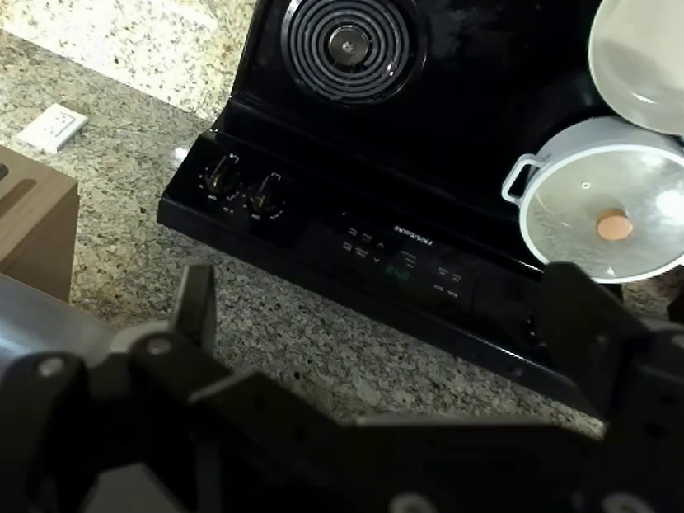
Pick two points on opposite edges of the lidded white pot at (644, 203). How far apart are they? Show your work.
Real size ≈ 25.1 cm
Edges: (574, 125), (650, 277)
Size in pixels = sqrt((650 - 574)^2 + (277 - 125)^2) = 170 px
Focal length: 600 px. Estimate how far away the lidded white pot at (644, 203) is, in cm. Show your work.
Depth = focal length * real size / size in pixels = 600 * 25.1 / 170 = 88.6 cm
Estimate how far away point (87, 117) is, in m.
1.107
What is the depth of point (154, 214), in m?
0.988
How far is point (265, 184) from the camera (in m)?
0.939
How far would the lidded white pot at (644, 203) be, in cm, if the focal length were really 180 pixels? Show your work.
Depth = focal length * real size / size in pixels = 180 * 25.1 / 170 = 26.6 cm
